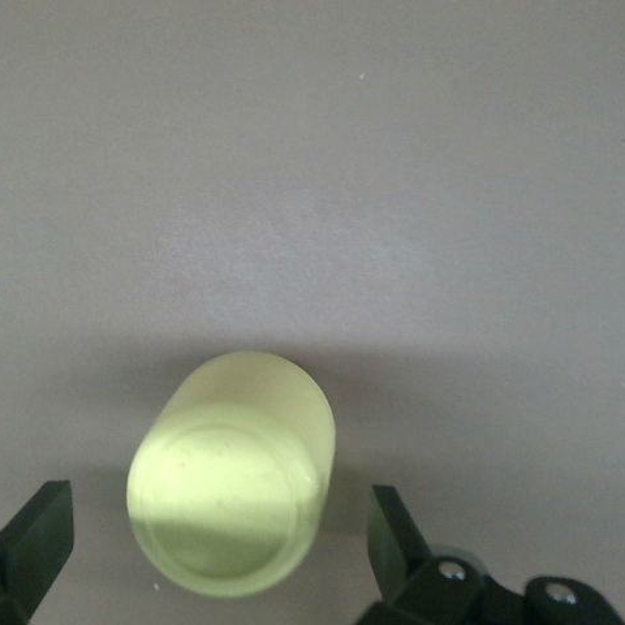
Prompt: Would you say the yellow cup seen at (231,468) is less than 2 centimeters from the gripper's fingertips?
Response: No

